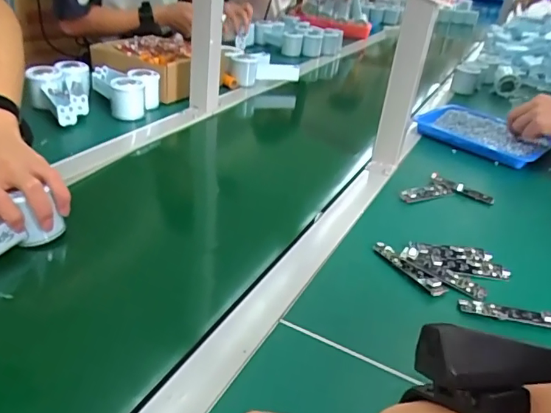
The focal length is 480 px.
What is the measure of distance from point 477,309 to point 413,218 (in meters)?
0.187

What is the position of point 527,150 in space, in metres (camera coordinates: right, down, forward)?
(0.428, -0.095, 0.825)

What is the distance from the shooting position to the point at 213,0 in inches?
29.87

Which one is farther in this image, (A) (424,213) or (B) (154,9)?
(B) (154,9)

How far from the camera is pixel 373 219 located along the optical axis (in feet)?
2.025

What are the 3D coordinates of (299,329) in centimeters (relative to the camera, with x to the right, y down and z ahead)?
(2.1, 10.9, 42.8)

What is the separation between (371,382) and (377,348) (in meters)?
0.037

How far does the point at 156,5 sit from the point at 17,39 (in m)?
0.618

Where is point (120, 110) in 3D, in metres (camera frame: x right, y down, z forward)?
(-0.254, -0.158, 0.785)

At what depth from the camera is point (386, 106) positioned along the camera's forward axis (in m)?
1.063

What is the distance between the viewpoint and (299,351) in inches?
16.18

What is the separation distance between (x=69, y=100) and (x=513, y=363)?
0.714 metres

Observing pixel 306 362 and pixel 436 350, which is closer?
pixel 436 350

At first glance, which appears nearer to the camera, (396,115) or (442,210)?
(442,210)

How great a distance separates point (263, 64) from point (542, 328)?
0.780 metres

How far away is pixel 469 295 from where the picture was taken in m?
0.494

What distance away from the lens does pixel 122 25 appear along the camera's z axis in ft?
3.774

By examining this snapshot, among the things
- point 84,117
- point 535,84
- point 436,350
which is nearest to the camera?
point 436,350

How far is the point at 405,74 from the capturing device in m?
0.935

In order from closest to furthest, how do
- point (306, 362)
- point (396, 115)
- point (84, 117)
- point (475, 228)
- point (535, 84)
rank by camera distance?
point (306, 362), point (475, 228), point (84, 117), point (396, 115), point (535, 84)

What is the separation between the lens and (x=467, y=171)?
2.545 ft

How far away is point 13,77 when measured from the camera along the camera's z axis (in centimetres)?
57.0

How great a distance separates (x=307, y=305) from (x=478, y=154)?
1.736 ft
